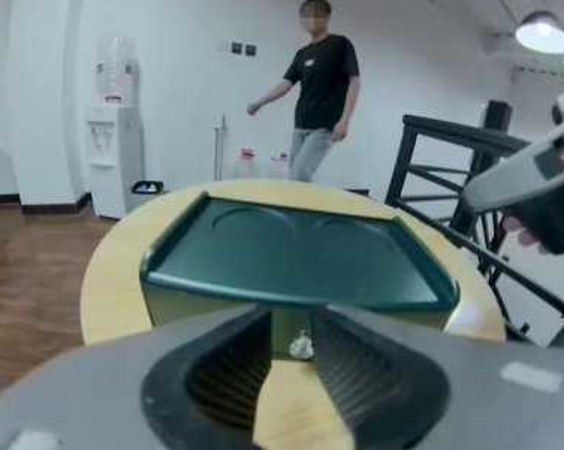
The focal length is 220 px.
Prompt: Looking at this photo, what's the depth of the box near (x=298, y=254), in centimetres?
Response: About 19 centimeters

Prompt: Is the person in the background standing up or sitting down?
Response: The person is standing up.

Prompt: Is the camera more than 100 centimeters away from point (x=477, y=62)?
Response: Yep

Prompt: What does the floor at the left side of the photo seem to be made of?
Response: Wood or wood-look planks

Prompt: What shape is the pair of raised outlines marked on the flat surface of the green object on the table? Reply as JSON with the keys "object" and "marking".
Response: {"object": "green object on the table", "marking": "curved arcs"}

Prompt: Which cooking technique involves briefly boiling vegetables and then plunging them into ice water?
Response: Blanching

